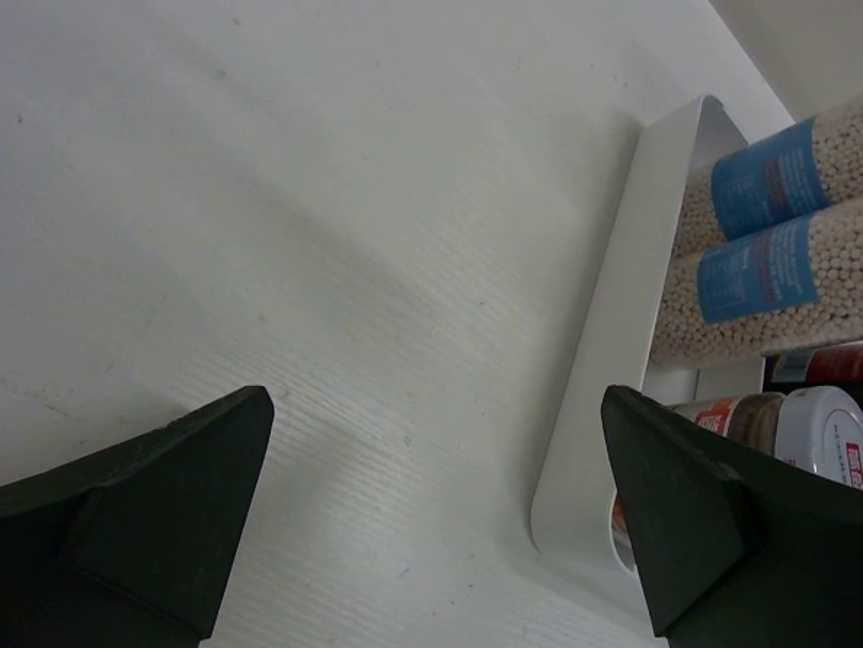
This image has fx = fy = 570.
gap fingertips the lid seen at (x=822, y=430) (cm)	14.1
